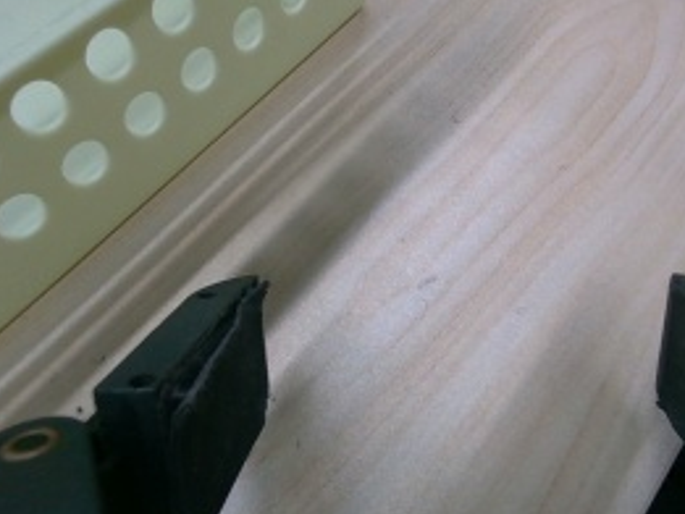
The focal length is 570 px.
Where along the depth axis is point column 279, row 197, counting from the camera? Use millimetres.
The camera is 138 millimetres from point column 279, row 197.
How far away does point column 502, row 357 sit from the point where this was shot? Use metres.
That's 0.112 metres.
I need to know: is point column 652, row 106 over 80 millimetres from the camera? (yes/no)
Yes.
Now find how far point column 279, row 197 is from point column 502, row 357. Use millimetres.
Just about 64 millimetres.
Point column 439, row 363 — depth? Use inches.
4.5 inches.
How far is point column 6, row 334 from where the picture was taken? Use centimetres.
Roughly 13.1 centimetres.
